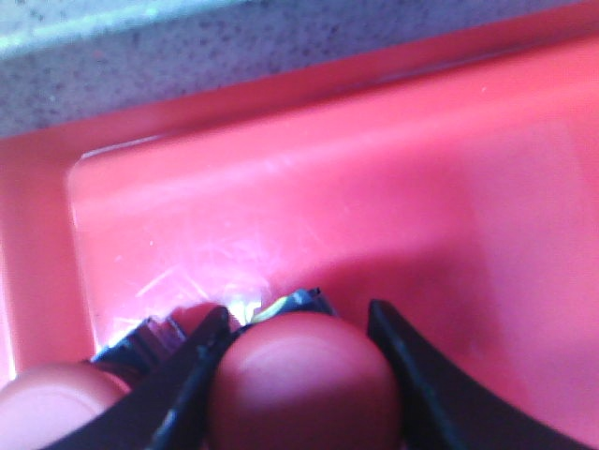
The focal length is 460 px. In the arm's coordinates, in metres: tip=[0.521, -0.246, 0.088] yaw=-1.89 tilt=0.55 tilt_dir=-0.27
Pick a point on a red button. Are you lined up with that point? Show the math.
Red button: at (305, 384)
Spot straight below the gripper: (308, 341)
Gap right in the image ~ 0.001 m
Gap up in the image ~ -0.005 m
Image right, in the arm's axes = (cos(yaw), sin(yaw)) = (cos(-1.89), sin(-1.89)) = (-0.314, -0.949)
Image up, in the arm's axes = (-sin(yaw), cos(yaw)) = (0.949, -0.314)
Move = gap right * image right + gap up * image up = 0.001 * (-0.314, -0.949) + (-0.005) * (0.949, -0.314) = (-0.005, 0.001) m
Target = tip + move = (0.521, -0.246) + (-0.005, 0.001) = (0.516, -0.245) m
Length of the move = sqrt((-0.005)**2 + 0.001**2) = 0.005 m
Lined up (within 0.02 m)? 0.005 < 0.02, so yes
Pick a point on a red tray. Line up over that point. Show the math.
Red tray: at (374, 177)
Spot straight below the gripper: (308, 341)
Gap right in the image ~ 0.026 m
Gap up in the image ~ 0.056 m
Image right, in the arm's axes = (cos(yaw), sin(yaw)) = (cos(-1.89), sin(-1.89)) = (-0.314, -0.949)
Image up, in the arm's axes = (-sin(yaw), cos(yaw)) = (0.949, -0.314)
Move = gap right * image right + gap up * image up = 0.026 * (-0.314, -0.949) + 0.056 * (0.949, -0.314) = (0.045, -0.042) m
Target = tip + move = (0.521, -0.246) + (0.045, -0.042) = (0.566, -0.288) m
Length of the move = sqrt(0.045**2 + (-0.042)**2) = 0.062 m
Lined up before the move (within 0.02 m)? 0.062 >= 0.02, so no
